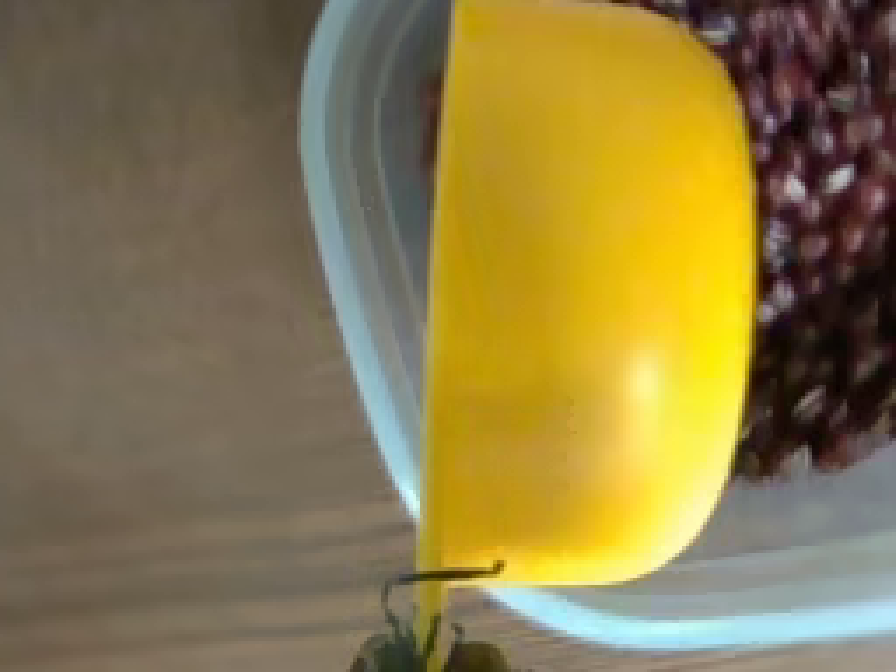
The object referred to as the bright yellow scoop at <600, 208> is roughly 64 mm long.
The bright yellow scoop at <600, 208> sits 117 mm from the camera.
